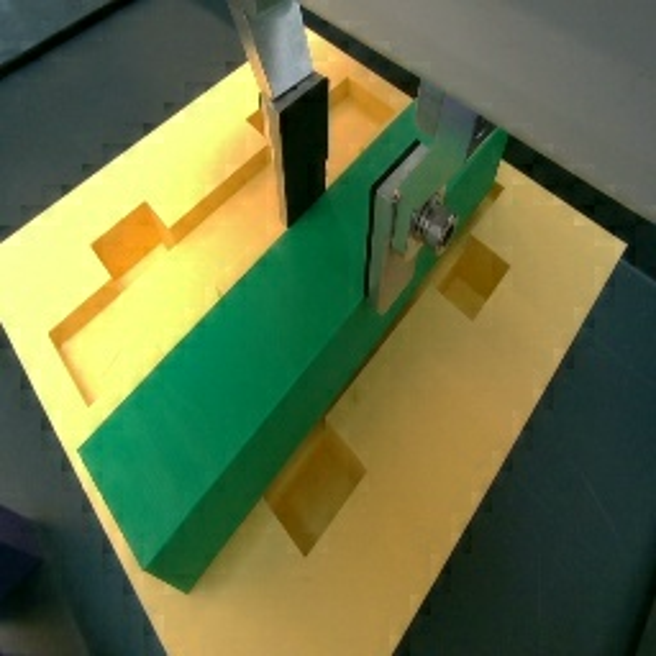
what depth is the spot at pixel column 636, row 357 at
0.226 m
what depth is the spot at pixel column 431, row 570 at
0.135 m
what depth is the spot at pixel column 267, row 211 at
0.220 m
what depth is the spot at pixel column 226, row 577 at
0.137 m
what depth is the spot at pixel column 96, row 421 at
0.162 m
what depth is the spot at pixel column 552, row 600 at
0.178 m
